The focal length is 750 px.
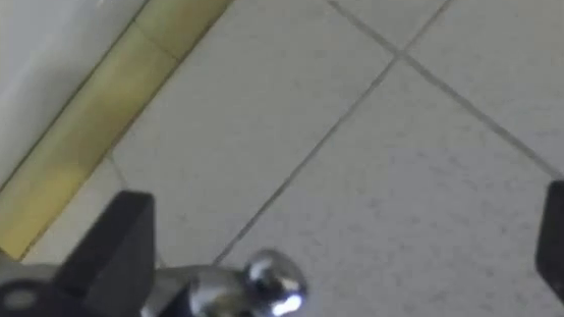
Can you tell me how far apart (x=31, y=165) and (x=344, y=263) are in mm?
171

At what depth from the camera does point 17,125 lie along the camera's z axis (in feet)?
1.06

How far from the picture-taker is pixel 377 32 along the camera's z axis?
247 millimetres

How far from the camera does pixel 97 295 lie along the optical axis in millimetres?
112

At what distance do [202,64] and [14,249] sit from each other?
12.5 centimetres

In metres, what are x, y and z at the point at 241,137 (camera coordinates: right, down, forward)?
(-0.015, -0.008, 0.268)

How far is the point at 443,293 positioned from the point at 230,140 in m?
0.10

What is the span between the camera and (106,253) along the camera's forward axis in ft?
0.40

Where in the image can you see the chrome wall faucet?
[243, 306]

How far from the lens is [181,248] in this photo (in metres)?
0.26

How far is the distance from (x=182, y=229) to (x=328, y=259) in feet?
0.22

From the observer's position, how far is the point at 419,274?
20.2 cm

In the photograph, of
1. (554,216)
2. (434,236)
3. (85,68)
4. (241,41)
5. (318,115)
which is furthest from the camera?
(85,68)

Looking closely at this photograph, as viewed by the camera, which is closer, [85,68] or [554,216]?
[554,216]

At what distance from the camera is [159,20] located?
308mm

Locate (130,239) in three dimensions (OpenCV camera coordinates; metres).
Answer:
(-0.027, 0.014, 0.130)

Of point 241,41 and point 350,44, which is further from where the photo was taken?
point 241,41

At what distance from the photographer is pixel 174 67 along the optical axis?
311mm
